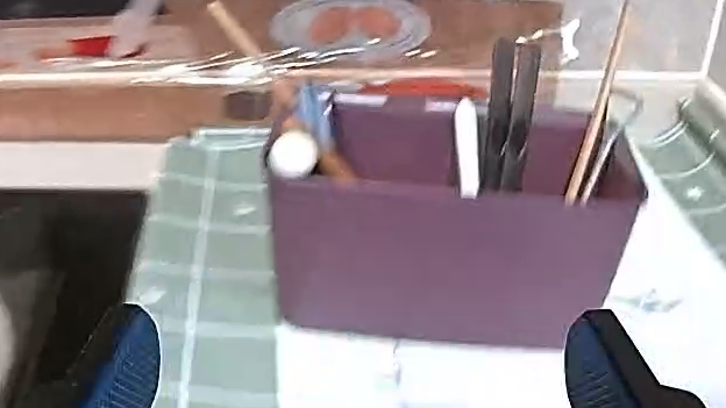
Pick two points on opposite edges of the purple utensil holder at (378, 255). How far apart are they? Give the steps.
Real span ≈ 17.8 cm
Opposite edges: (270, 212), (630, 233)
Span in pixels = √((630 - 270)² + (233 - 212)²) = 361 px
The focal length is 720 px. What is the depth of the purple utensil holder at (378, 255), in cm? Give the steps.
Distance = focal length · real span / span in pixels = 720 · 17.8 / 361 = 35.5 cm
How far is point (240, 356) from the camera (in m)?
0.37
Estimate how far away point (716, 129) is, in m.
0.54
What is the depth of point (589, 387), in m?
0.11
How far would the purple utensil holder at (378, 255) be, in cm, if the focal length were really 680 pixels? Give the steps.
Distance = focal length · real span / span in pixels = 680 · 17.8 / 361 = 33.5 cm
